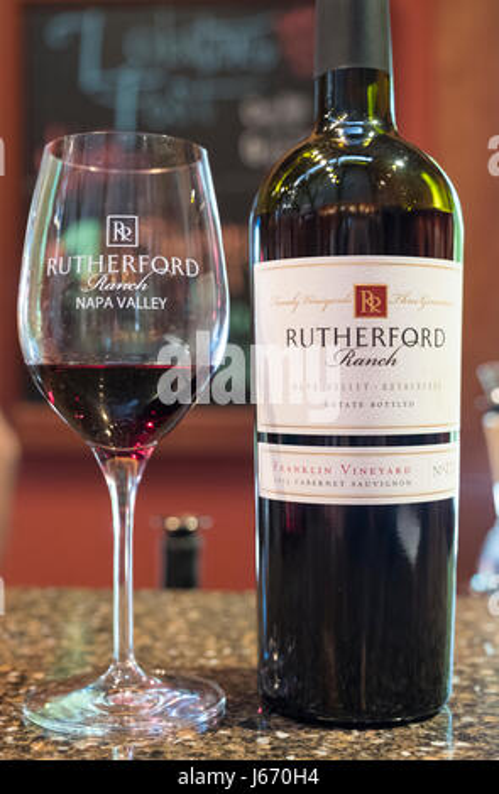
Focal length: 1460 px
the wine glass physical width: 6.8 cm
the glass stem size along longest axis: 7.9 cm
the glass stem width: 0.7 cm
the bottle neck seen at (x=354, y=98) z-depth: 54.6 cm
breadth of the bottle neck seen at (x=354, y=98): 2.9 cm
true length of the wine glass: 21.8 cm
